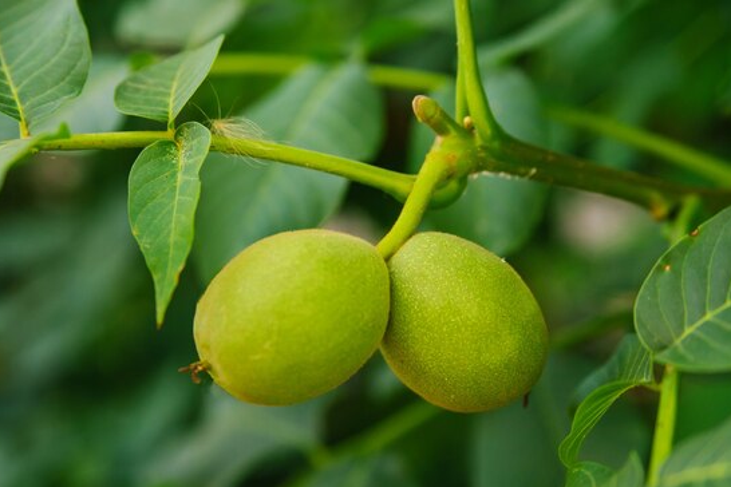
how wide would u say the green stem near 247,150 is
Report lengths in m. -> 0.004
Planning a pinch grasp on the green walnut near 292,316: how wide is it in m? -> 0.036
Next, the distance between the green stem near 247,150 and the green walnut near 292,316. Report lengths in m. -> 0.042
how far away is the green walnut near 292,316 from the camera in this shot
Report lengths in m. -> 0.305
